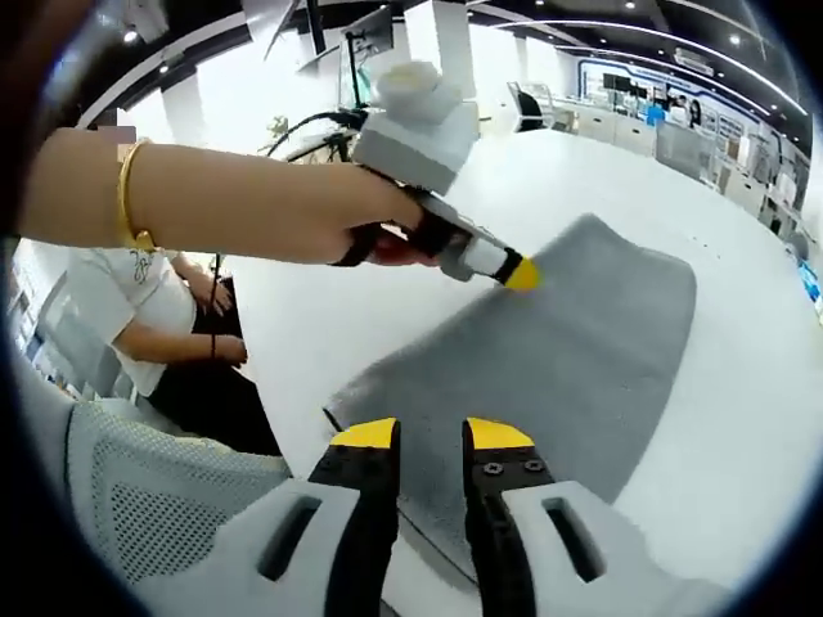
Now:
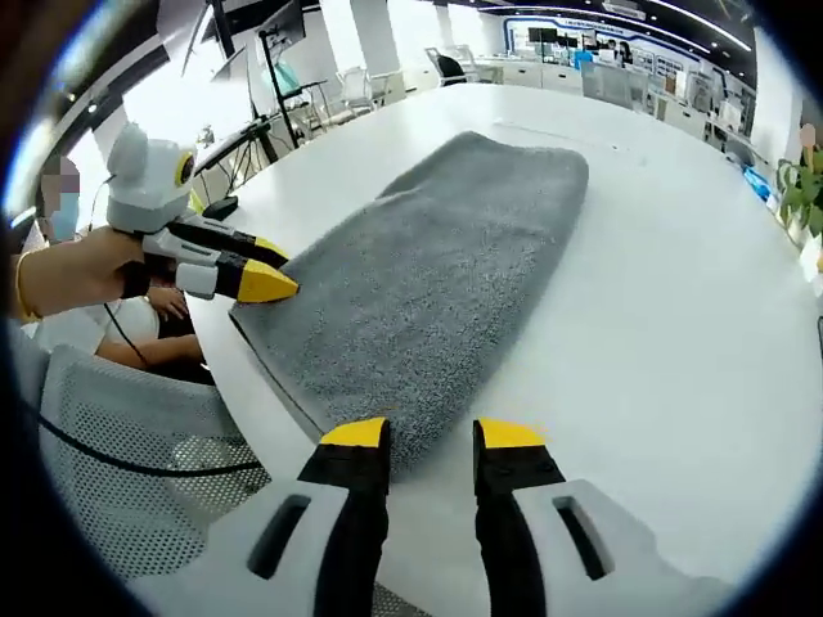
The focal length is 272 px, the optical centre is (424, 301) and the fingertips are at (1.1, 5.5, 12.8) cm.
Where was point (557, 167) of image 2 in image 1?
[671, 280]
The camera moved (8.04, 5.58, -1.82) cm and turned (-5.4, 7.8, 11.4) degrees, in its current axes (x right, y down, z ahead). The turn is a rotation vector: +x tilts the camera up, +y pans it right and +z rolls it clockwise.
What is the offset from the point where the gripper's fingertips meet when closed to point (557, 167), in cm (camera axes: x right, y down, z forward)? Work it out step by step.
In image 1: (671, 280)
Lens distortion: too large to triangulate
Estimated depth ≈ 24.3 cm
Right of the camera ≈ 14.4 cm
Down from the camera ≈ -14.5 cm
Offset = (right, down, depth) − fingertips = (14.4, -14.5, 24.3) − (1.1, 5.5, 12.8) = (13.3, -20.0, 11.5) cm
Would the fingertips close on that exact spot? no
